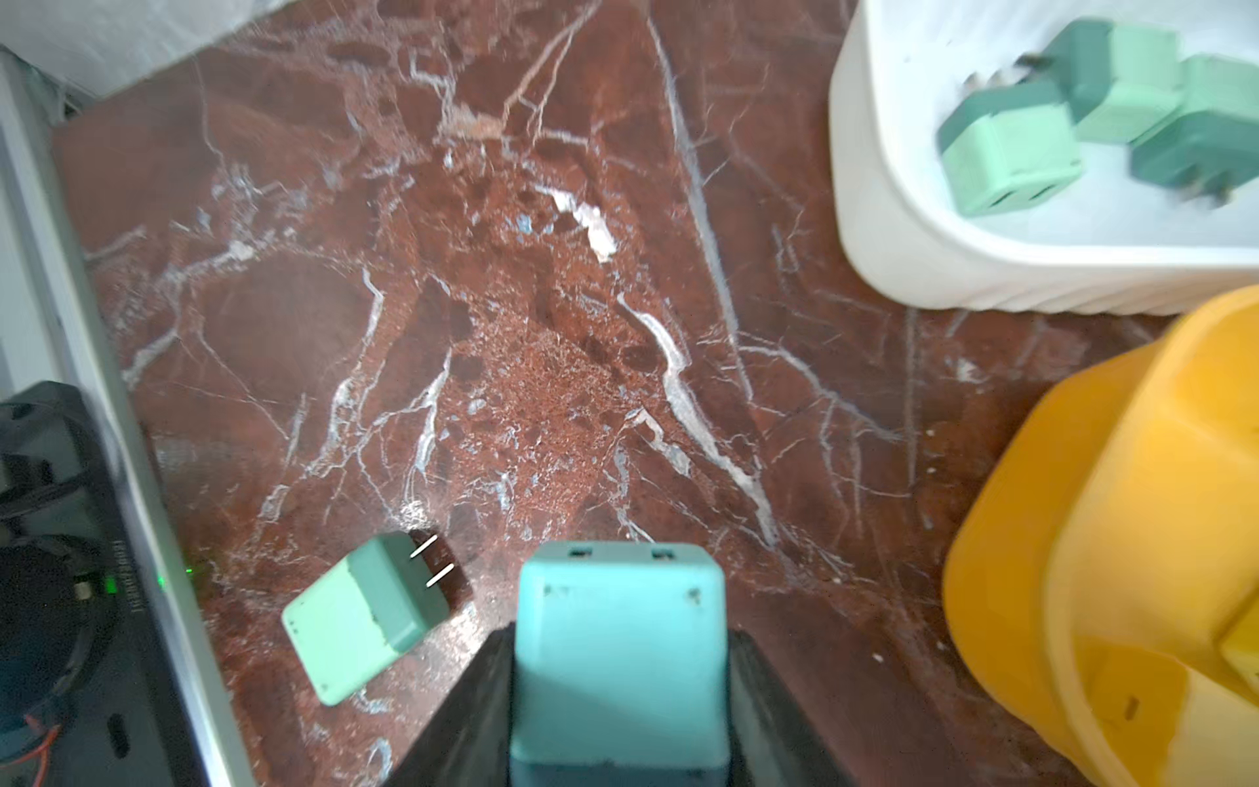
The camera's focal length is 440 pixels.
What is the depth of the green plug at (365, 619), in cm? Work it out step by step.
Actual span ≈ 4.1 cm
Edge pixels: (328, 571), (396, 659)
Span in the image = √((396 - 328)² + (659 - 571)²) = 111 px
Depth = focal length × actual span / span in the image = 440 × 4.1 / 111 = 16.3 cm
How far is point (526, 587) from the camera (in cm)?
7.9
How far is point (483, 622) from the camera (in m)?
0.186
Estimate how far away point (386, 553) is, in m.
0.170
